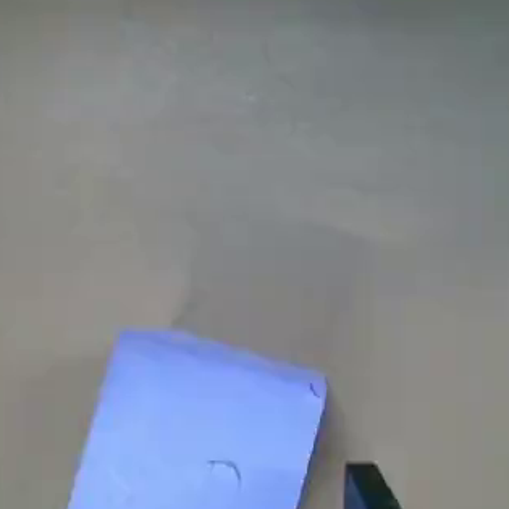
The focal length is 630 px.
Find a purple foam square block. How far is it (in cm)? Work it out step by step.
Pixel: (201, 462)
Edges: (89, 432), (301, 495)
Apparent span = √((301 - 89)² + (495 - 432)²) = 221 px
True span ≈ 6.2 cm
Depth = focal length · true span / apparent span = 630 · 6.2 / 221 = 17.7 cm
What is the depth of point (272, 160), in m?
0.241
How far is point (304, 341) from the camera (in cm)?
23.0
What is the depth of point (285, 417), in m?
0.171
